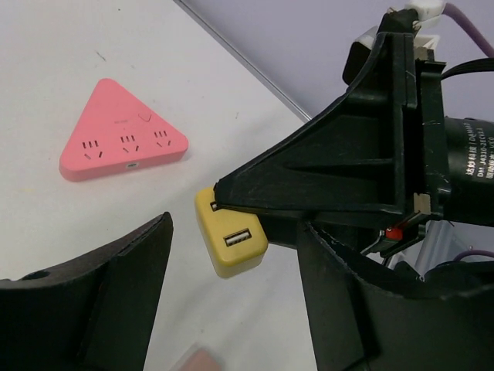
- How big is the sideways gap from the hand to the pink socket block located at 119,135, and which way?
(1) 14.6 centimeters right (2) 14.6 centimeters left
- (2)
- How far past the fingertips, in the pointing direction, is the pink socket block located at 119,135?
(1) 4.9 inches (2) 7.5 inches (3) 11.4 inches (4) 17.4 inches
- (2)
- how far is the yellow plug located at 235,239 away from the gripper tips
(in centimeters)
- 1.2 centimeters
